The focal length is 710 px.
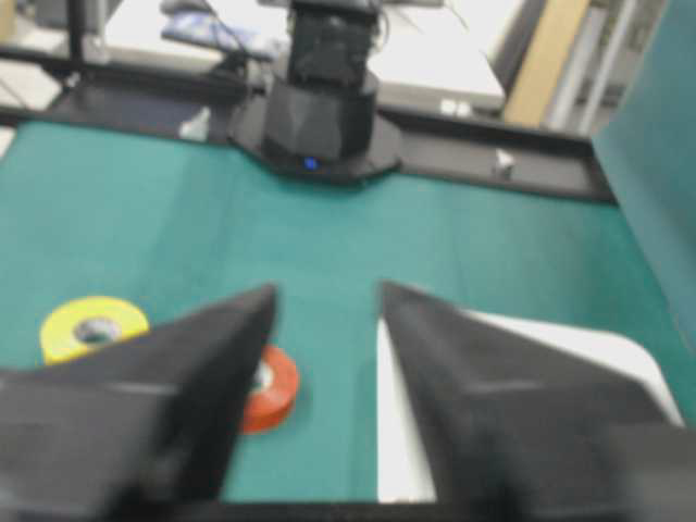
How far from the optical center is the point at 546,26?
2.434 metres

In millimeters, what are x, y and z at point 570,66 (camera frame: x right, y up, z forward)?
(842, 767, 2640)

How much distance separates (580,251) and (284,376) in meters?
0.377

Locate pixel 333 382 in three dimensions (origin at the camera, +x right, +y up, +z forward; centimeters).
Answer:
(-0.9, -8.2, 52.1)

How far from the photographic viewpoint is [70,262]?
0.577 metres

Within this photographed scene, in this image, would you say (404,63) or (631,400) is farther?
(404,63)

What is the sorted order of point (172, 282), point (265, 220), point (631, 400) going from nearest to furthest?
point (631, 400) < point (172, 282) < point (265, 220)

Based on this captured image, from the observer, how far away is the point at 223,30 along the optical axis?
1125 millimetres

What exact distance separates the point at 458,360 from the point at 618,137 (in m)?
0.797

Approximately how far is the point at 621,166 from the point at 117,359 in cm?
79.8

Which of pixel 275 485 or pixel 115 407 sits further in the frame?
pixel 275 485

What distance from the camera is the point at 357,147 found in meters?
0.754

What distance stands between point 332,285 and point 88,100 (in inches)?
15.87

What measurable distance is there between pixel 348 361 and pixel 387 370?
61mm

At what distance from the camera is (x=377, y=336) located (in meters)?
0.569

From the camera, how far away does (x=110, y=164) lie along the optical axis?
703 millimetres

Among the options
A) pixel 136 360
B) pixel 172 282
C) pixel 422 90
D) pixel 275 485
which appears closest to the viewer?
pixel 136 360

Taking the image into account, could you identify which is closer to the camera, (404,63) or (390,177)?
(390,177)

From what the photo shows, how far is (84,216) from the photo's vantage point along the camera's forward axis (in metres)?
0.628

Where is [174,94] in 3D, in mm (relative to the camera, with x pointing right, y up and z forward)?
(-208, 216, 858)

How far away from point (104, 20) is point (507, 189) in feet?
2.308

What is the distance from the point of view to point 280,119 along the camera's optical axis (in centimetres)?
73.7

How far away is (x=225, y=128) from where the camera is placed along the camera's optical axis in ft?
2.576
